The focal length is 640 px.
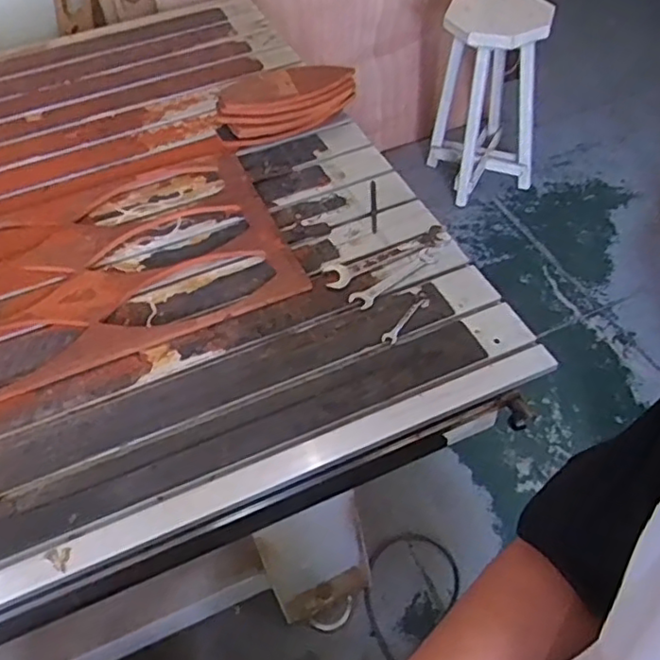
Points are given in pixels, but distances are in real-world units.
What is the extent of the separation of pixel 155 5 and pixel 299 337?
1.594 metres

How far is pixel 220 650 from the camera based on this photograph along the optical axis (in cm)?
141.3

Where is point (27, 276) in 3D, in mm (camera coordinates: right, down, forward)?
(-551, -97, 1165)

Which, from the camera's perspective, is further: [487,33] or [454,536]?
[487,33]

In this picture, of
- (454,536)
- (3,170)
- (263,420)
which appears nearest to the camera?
(263,420)

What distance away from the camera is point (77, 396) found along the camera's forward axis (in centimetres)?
101.1

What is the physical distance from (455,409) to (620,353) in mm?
1170

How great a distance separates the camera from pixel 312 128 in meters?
1.417

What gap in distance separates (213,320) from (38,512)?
0.393m

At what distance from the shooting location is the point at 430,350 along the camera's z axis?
1.027 m

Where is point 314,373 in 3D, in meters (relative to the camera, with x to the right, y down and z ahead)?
(-0.025, 0.070, 1.011)

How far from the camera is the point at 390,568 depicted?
1524 millimetres

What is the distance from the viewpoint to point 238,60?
5.226ft

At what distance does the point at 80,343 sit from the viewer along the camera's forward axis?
1.073 meters

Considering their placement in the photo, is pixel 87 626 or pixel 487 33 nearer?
pixel 87 626

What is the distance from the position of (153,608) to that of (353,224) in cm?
84.9

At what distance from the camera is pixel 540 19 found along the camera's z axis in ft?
6.663

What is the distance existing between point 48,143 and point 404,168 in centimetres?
140.1

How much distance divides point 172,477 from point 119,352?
0.249m

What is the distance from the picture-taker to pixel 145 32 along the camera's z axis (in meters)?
1.794

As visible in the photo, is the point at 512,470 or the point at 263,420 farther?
the point at 512,470

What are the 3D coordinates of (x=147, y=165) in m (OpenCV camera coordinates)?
(-0.395, -0.355, 1.382)

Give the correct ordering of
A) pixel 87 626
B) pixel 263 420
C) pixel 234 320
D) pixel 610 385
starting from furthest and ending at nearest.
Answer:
pixel 610 385, pixel 87 626, pixel 234 320, pixel 263 420
